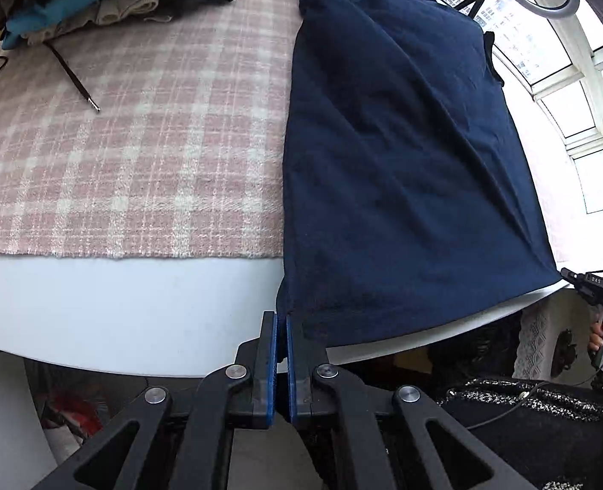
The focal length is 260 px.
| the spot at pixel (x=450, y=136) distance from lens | 19.4 centimetres |
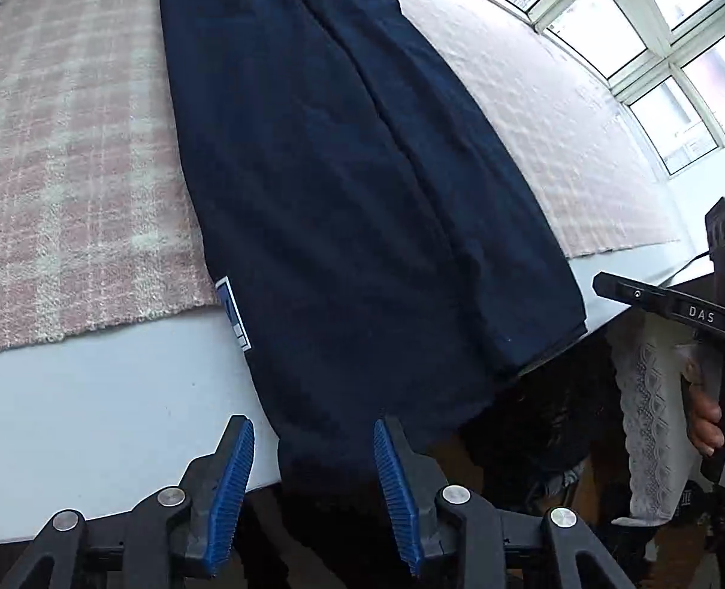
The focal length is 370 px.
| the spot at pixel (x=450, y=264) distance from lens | 24.3 centimetres |
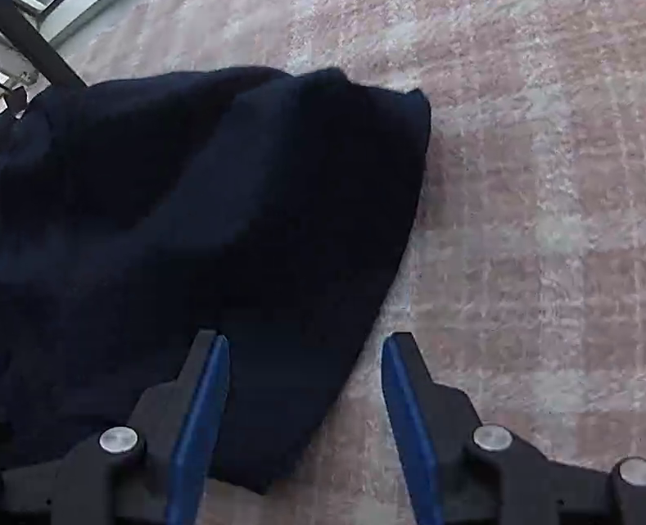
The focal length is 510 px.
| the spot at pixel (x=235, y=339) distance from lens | 16.4 centimetres |
